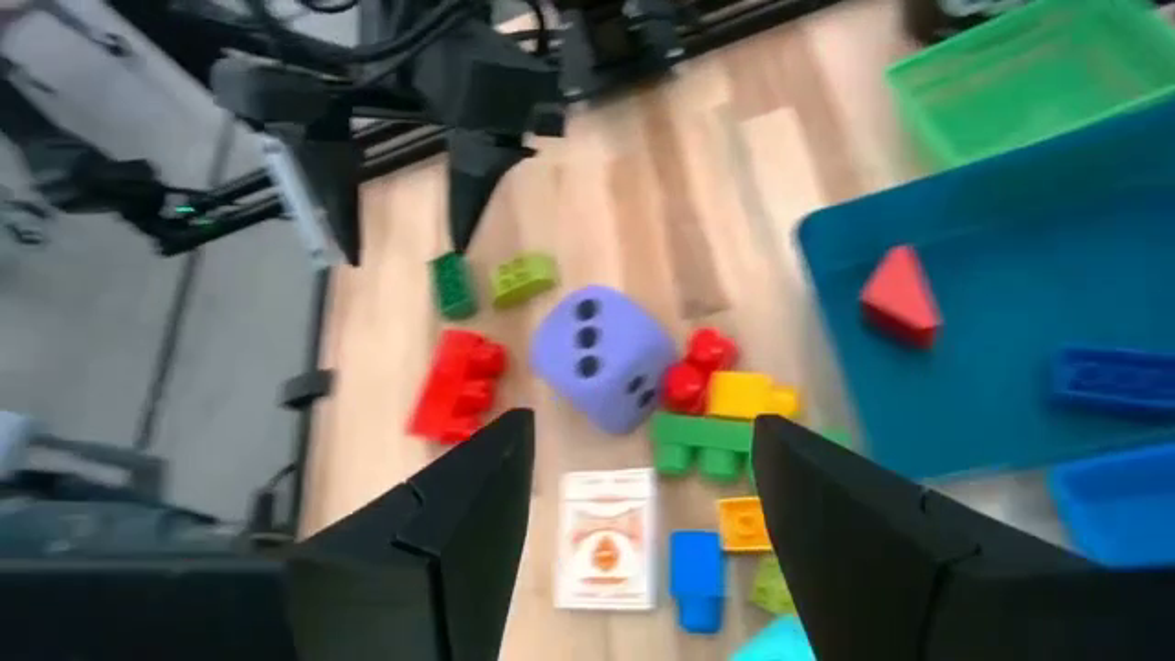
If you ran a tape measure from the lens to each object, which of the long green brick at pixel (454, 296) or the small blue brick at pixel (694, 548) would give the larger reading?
the long green brick

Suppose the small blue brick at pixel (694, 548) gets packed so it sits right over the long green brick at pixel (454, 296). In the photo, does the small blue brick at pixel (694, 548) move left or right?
left

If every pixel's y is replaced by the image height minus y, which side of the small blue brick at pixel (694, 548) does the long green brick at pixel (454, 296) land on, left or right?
left

